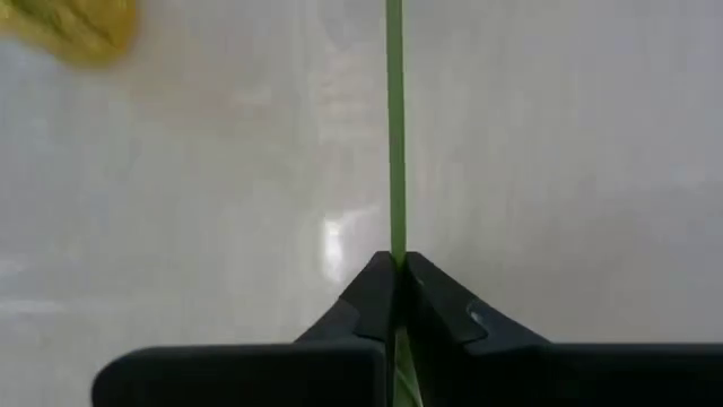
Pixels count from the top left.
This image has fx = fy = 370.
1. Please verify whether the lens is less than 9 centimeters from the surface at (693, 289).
nope
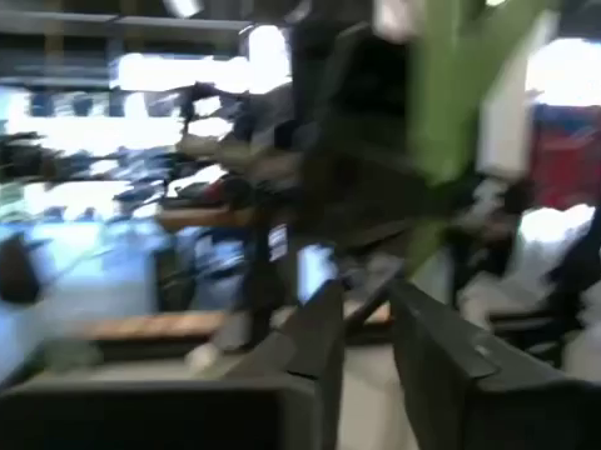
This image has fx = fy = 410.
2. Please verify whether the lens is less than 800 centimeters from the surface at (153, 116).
yep
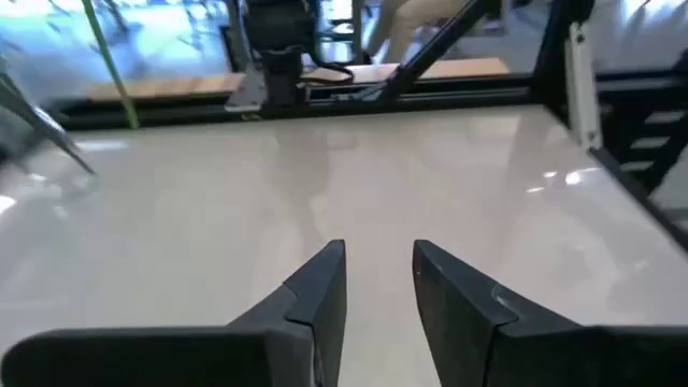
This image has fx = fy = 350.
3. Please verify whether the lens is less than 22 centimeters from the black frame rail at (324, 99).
nope
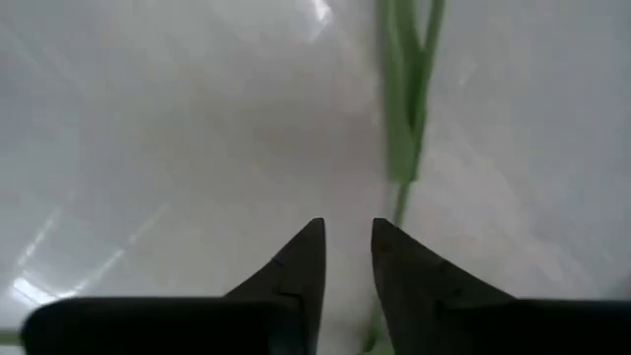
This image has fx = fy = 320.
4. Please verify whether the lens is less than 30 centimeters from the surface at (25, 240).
yep
